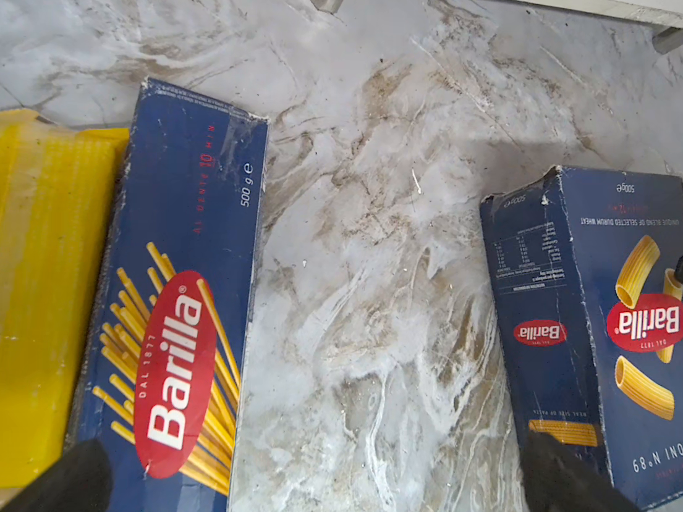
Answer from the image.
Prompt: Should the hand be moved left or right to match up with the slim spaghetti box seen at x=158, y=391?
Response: left

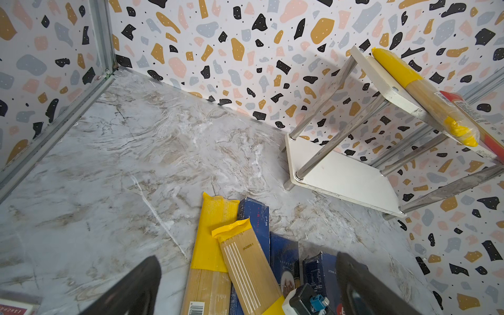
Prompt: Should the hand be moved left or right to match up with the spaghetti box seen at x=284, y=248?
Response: right

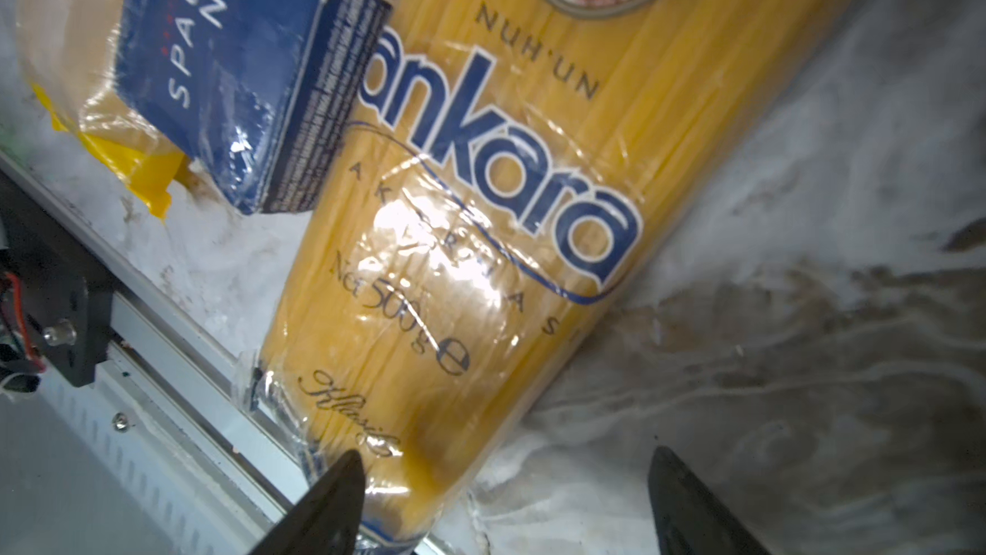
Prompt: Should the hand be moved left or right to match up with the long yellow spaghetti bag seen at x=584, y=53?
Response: right

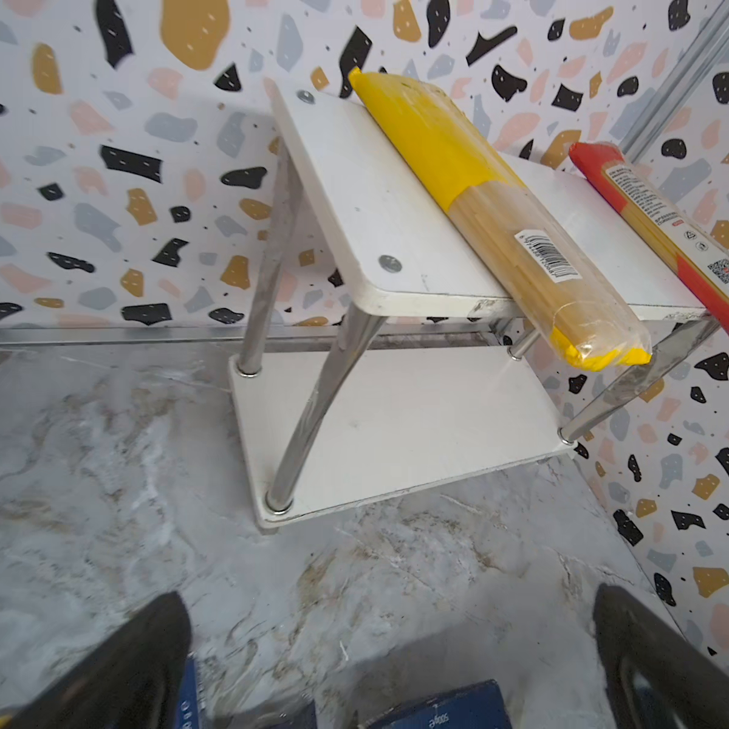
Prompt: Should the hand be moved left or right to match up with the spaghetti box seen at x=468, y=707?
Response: right

